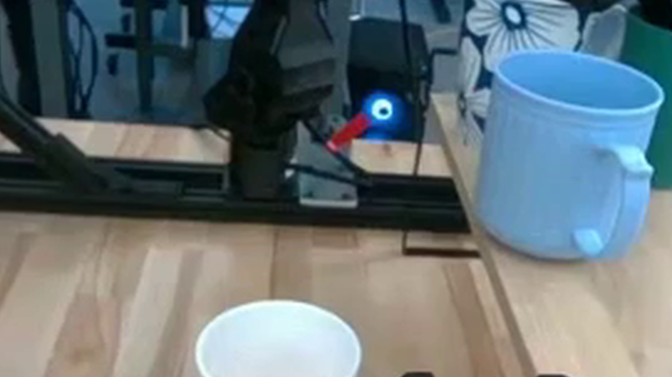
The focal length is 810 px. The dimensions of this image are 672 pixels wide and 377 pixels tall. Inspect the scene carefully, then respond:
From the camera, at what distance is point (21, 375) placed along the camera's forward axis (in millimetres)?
526

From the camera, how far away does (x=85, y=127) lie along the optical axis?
0.851 metres

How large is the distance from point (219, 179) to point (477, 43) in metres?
0.325

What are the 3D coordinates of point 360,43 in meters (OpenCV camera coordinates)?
(0.074, -0.381, 2.193)

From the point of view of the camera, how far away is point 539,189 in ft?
1.274

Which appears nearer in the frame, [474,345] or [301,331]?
[301,331]

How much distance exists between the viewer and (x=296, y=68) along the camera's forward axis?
641 millimetres

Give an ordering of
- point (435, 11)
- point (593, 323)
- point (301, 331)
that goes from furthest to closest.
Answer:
point (435, 11) > point (301, 331) > point (593, 323)

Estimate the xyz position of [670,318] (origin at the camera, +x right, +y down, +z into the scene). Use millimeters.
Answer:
(165, 64, 377)

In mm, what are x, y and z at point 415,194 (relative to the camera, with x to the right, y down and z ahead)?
(75, 7, 744)

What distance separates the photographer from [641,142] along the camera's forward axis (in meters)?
0.370

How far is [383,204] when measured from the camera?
0.726m

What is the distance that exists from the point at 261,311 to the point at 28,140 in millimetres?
312

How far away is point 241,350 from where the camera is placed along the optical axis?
1.484 feet

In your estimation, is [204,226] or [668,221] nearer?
[668,221]

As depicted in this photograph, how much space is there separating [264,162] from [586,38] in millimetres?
312

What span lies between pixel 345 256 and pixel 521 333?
1.079ft

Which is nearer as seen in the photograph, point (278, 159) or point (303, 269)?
point (303, 269)

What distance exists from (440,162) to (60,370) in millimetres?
425

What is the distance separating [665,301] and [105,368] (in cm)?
35.5

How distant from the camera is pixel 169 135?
0.840 metres

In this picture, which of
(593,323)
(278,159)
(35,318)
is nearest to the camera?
(593,323)

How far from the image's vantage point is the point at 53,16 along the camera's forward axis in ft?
5.743
